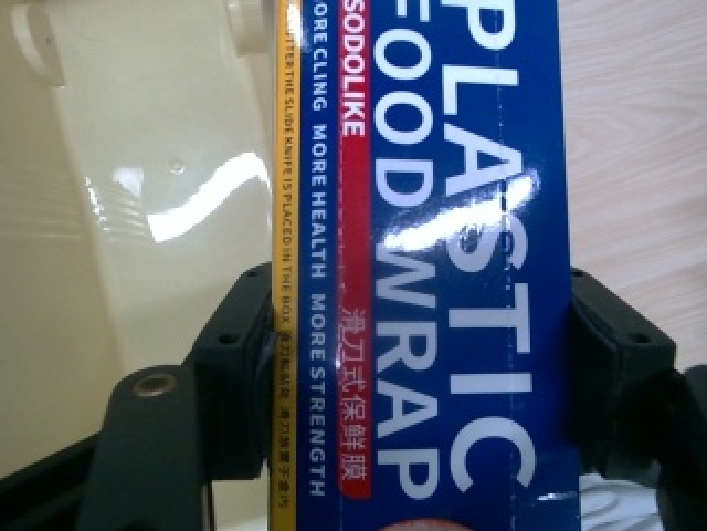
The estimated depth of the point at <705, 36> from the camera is 41.1 cm.
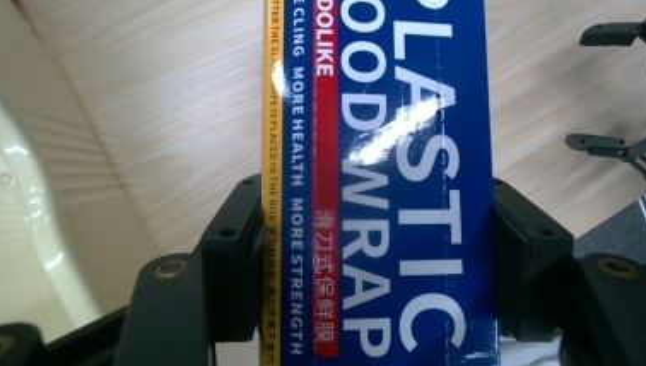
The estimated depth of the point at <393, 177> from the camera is 8.5 cm.
